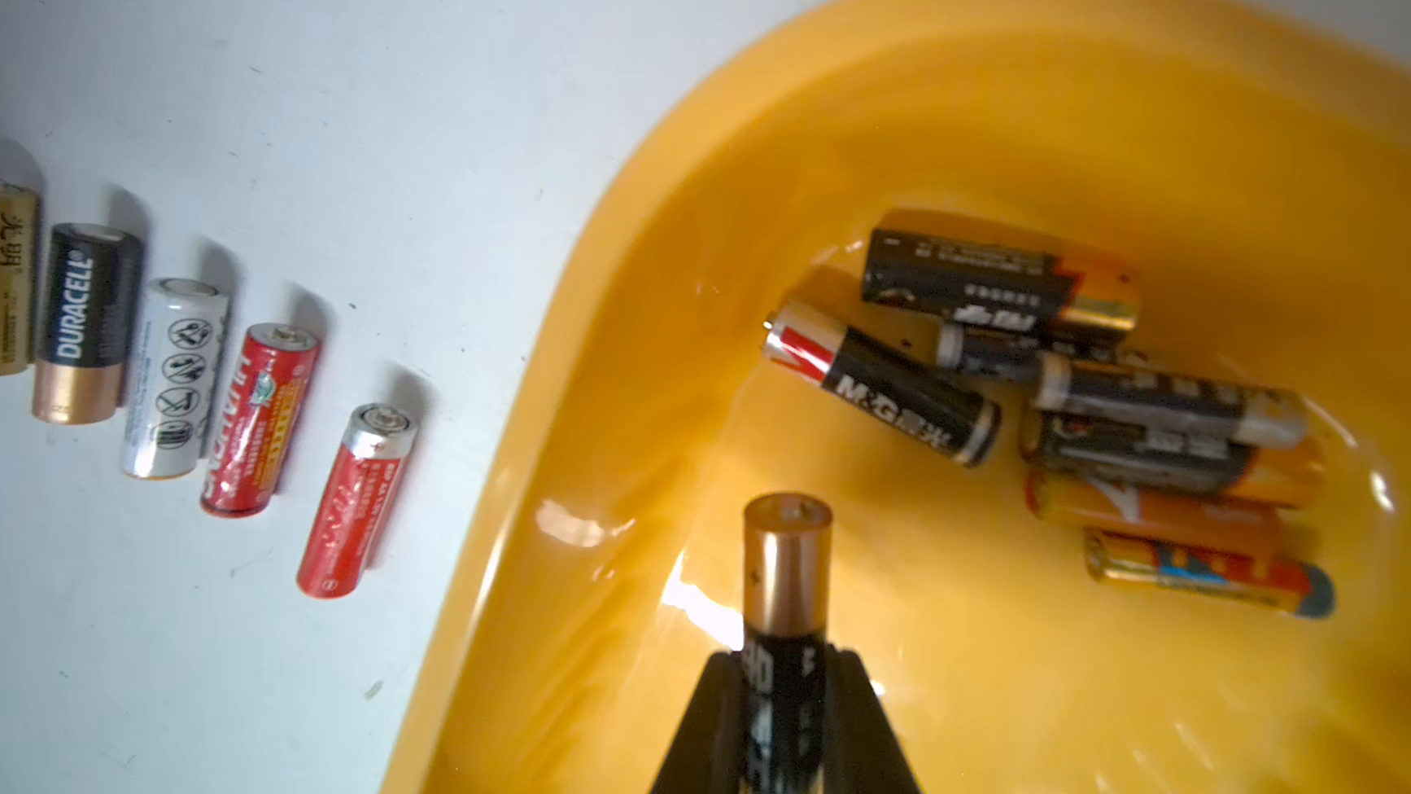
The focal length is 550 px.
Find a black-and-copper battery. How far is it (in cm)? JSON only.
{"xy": [787, 560], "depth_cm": 7.9}
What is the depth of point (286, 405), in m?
0.135
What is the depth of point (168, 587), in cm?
15.6
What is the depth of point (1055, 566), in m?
0.117
